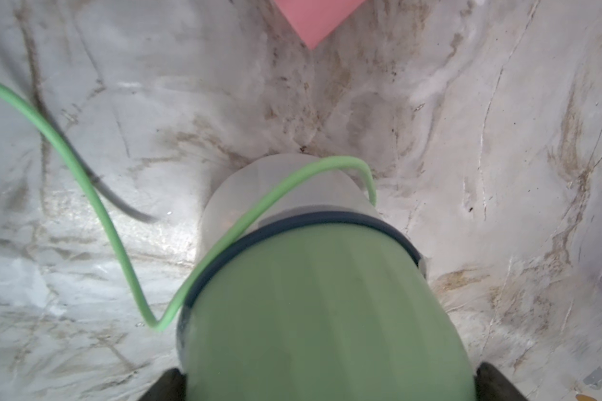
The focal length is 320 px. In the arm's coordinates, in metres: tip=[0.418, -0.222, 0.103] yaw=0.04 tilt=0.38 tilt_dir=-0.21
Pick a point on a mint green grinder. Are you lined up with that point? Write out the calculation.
Mint green grinder: at (324, 355)
Where the gripper would land: (266, 212)
Gap right in the picture ~ -0.006 m (as if seen from straight overhead; perspective puts the point's pixel right of the landing spot)
Gap up in the picture ~ 0.030 m (as if seen from straight overhead; perspective puts the point's pixel below the landing spot)
Picture right, in the arm's axes = (cos(yaw), sin(yaw)) = (cos(0.04), sin(0.04)) = (0.999, 0.040)
Picture up, in the arm's axes = (-sin(yaw), cos(yaw)) = (-0.040, 0.999)
Move = gap right * picture right + gap up * picture up = -0.006 * (0.999, 0.040) + 0.030 * (-0.040, 0.999) = (-0.007, 0.030) m
Goal = tip + move = (0.418, -0.222) + (-0.007, 0.030) = (0.411, -0.192) m
Length of the move = sqrt((-0.007)**2 + 0.030**2) = 0.031 m
Lined up (within 0.02 m)? 0.031 >= 0.02, so no
